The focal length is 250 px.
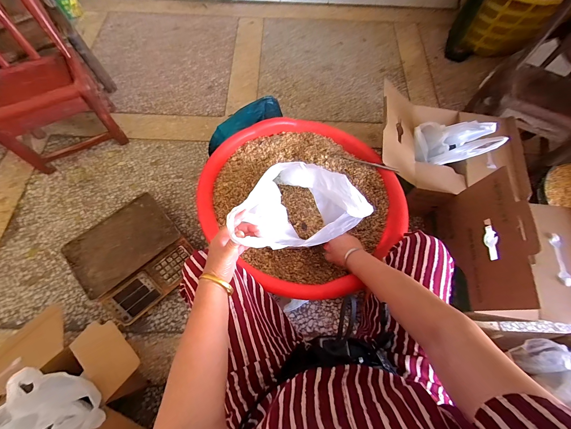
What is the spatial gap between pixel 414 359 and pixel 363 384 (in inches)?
5.69

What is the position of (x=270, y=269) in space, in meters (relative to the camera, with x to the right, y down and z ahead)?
(-0.041, 0.148, 0.678)

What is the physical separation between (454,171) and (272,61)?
116.0 cm

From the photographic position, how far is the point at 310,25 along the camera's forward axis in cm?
165.3

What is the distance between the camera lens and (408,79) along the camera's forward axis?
4.813 ft

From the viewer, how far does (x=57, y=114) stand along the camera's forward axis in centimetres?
97.1

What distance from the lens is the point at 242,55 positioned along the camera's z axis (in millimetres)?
1494

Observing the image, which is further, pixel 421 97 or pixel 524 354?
pixel 421 97

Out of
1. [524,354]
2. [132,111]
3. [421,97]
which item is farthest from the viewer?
[421,97]

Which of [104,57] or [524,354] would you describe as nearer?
[524,354]

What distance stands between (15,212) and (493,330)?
1.914 m

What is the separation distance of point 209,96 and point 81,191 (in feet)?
2.460

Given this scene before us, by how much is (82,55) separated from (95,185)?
596 millimetres

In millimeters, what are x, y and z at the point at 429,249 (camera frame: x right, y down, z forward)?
(295, 71, 518)

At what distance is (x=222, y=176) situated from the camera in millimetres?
737

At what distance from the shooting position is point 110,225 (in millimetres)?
907

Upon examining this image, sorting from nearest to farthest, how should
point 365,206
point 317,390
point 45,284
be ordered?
point 317,390, point 365,206, point 45,284

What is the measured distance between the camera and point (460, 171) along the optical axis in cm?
96.6

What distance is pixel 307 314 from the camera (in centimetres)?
91.3

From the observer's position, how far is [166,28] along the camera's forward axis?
155.0 centimetres

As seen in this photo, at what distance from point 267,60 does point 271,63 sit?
3.2cm

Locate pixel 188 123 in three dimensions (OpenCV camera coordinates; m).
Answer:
(-0.483, -0.450, 1.259)
